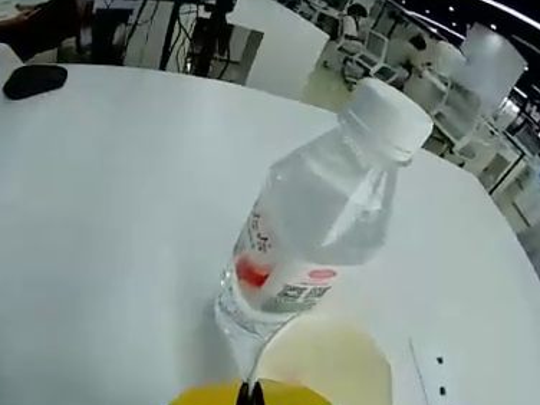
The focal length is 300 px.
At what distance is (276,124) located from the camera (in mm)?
459

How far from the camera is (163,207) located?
26.2cm

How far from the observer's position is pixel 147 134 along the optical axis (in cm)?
32.9

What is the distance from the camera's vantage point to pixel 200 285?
222mm

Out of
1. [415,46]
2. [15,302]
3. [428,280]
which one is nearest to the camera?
[15,302]

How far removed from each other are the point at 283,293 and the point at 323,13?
5341 mm

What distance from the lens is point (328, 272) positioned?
0.13 m

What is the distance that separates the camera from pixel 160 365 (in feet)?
0.55

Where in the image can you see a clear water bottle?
(312, 240)

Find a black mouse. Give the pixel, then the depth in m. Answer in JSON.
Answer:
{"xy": [35, 79], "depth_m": 0.308}

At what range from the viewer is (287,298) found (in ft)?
0.48

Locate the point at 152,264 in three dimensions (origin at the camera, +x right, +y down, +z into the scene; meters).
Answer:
(-0.090, 0.047, 0.218)

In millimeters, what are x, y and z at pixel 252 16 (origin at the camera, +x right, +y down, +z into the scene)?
(-88, -1209, 1695)

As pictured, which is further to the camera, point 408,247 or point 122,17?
point 122,17

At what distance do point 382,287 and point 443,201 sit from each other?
336mm

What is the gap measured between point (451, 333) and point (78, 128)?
501mm

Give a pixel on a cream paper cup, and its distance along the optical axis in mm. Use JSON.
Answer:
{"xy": [331, 372], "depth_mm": 120}

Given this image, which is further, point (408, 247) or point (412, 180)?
point (412, 180)

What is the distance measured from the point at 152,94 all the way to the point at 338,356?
413 millimetres

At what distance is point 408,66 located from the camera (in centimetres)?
350.1
